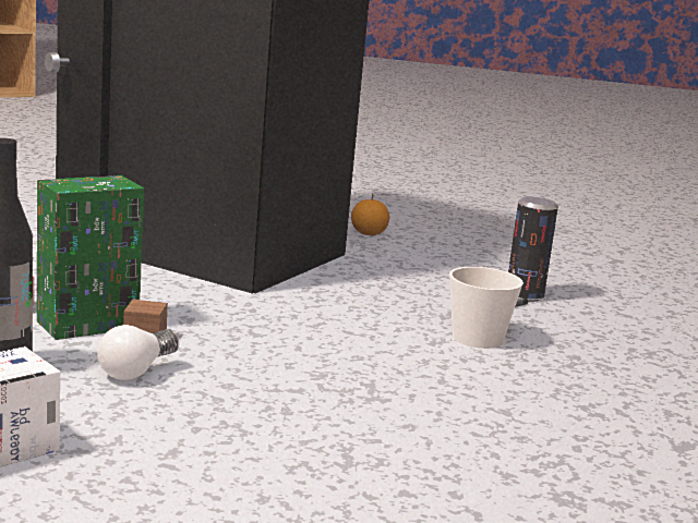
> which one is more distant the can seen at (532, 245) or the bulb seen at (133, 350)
the can
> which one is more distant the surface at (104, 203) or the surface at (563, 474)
the surface at (104, 203)
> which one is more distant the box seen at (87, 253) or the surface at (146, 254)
the surface at (146, 254)
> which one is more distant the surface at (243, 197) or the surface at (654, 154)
the surface at (654, 154)
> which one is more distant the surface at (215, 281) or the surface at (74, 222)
the surface at (215, 281)
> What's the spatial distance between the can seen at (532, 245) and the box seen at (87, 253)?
1.9 ft
